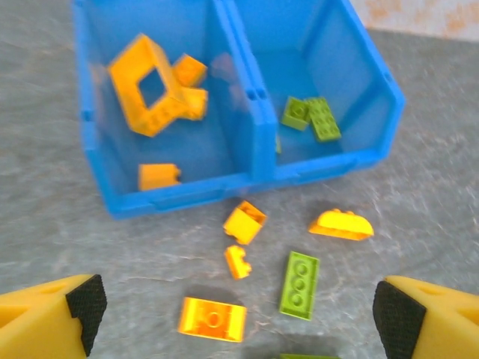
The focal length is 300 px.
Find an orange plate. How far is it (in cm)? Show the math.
Position in the image: (211, 319)
Edge pixels: (181, 314), (244, 325)
Size in pixels = sqrt((244 - 181)**2 + (325 - 314)**2) = 64 px
True size ~ 6.2 cm
Depth = focal length * true size / size in pixels = 300 * 6.2 / 64 = 29.1 cm
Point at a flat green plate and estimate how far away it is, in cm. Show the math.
Position in the image: (299, 284)
Edge pixels: (294, 317), (304, 254)
Size in pixels = sqrt((304 - 294)**2 + (317 - 254)**2) = 64 px
True size ~ 6.4 cm
Depth = focal length * true size / size in pixels = 300 * 6.4 / 64 = 30.0 cm
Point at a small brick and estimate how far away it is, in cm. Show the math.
Position in the image: (159, 177)
Edge pixels: (138, 177), (178, 176)
Size in pixels = sqrt((178 - 138)**2 + (177 - 176)**2) = 40 px
True size ~ 4.4 cm
Depth = focal length * true size / size in pixels = 300 * 4.4 / 40 = 33.0 cm
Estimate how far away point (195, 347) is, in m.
0.284
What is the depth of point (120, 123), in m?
0.336
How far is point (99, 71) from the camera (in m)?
0.297
